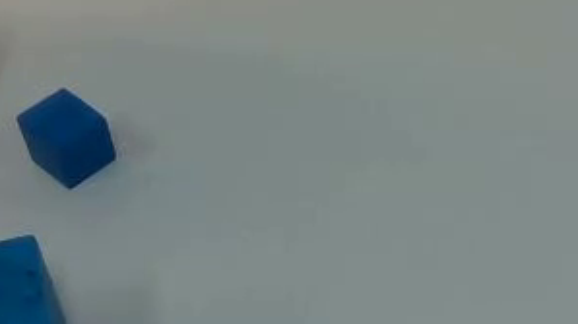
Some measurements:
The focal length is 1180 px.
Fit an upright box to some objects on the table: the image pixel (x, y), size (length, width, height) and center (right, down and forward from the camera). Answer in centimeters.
1. blue cube: [64, 136]; [3.1, 2.9, 3.0]; [-10.1, -0.7, 55.6] cm

